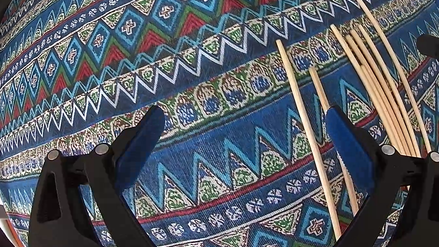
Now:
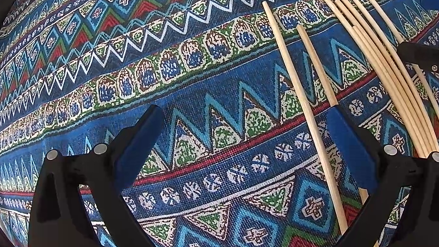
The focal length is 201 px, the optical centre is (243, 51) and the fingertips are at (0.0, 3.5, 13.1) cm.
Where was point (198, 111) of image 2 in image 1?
[217, 155]
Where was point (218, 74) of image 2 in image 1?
[235, 119]
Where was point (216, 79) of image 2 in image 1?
[233, 125]
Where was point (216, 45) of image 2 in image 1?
[232, 91]
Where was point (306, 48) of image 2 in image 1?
[317, 90]
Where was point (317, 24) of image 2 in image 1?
[328, 64]
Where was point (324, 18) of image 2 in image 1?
[335, 57]
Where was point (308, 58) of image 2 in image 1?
[318, 100]
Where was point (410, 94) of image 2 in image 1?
[405, 127]
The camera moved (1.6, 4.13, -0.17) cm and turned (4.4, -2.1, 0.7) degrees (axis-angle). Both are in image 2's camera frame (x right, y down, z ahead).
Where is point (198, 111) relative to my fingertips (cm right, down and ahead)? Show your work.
In image 1: (217, 155)
Lens distortion: too large to triangulate
Depth ≈ 11.6 cm
Right of the camera ≈ -2.8 cm
Down from the camera ≈ 3.6 cm
Offset = (right, down, depth) - fingertips = (-2.8, 3.6, 11.6) - (0.0, 3.5, 13.1) = (-2.8, 0.1, -1.5) cm
Would the fingertips close on that exact spot? maybe
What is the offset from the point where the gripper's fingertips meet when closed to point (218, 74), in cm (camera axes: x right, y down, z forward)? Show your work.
In image 1: (235, 119)
Lens distortion: small
Without the rotation = (235, 119) rotated by (-4.4, 2.1, -0.7) degrees = (243, 137)
Disparity in y = 137 - 74 = 63 px
Pixels from centre = 137 - 51 = 86 px
Depth = (focal length · move down - pixels from centre · move ahead) / disparity = (201 · 4.13 - 86 · (-0.17)) / 63 = (830.13 - (-14.62)) / 63 = 844.75 / 63 = 13.4 cm
Right of the camera = (x - centre x) · depth / focal length = (218 - 243) · 13.4 / 201 = -1.7 cm
Down from the camera = (y - centre y) · depth / focal length = (74 - 51) · 13.4 / 201 = 1.5 cm
Offset = (right, down, depth) - fingertips = (-1.7, 1.5, 13.4) - (0.0, 3.5, 13.1) = (-1.7, -2.0, 0.3) cm
Would the fingertips close on that exact spot? maybe
